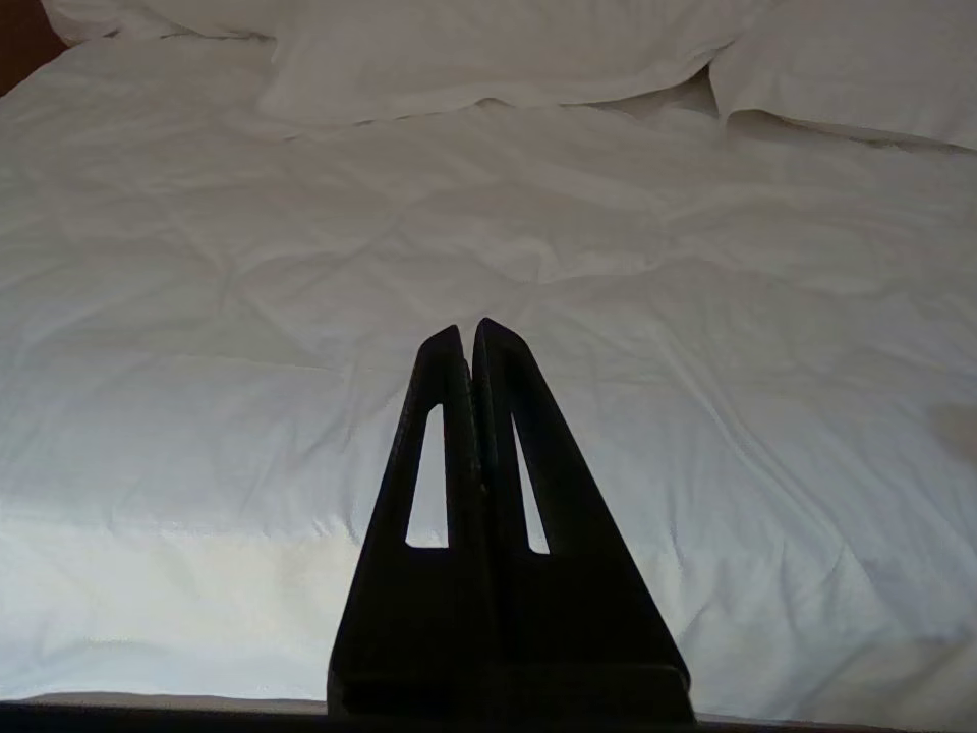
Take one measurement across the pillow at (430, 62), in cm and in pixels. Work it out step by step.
Real size ≈ 59.3 cm
Opposite edges: (275, 62), (707, 62)
Size in pixels = 707 - 275 = 432 px
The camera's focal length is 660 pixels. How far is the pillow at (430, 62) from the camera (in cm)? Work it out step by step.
Distance from the camera = focal length · real size / size in pixels = 660 · 59.3 / 432 = 90.6 cm
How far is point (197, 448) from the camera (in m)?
0.515
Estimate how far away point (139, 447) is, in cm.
51.9
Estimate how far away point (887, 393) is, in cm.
52.6
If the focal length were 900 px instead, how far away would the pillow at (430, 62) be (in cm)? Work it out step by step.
Distance from the camera = focal length · real size / size in pixels = 900 · 59.3 / 432 = 123.5 cm
